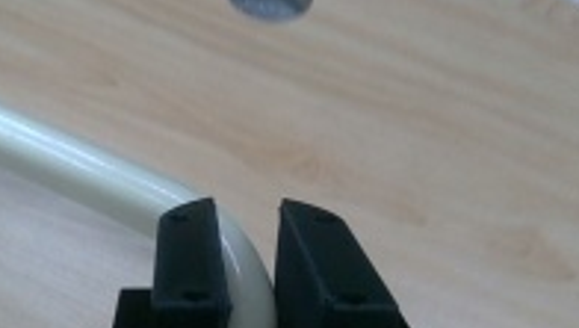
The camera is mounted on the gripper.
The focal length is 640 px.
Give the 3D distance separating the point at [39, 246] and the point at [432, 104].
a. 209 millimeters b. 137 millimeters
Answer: a
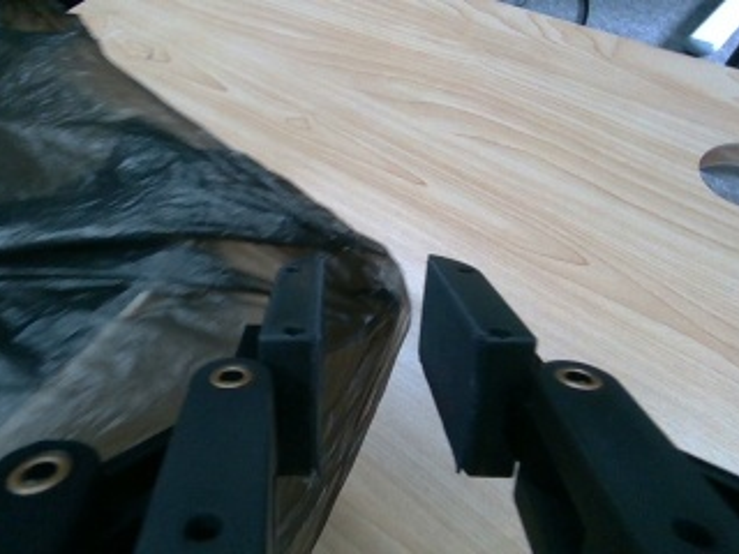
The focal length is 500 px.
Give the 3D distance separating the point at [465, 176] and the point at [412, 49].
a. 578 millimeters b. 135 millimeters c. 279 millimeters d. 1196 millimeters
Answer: b
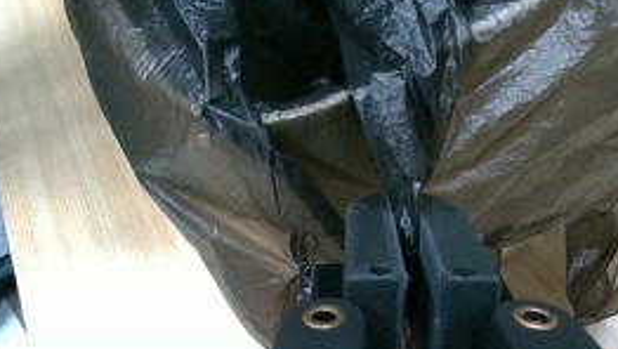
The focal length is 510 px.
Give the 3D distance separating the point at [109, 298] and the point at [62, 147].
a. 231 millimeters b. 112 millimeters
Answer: b
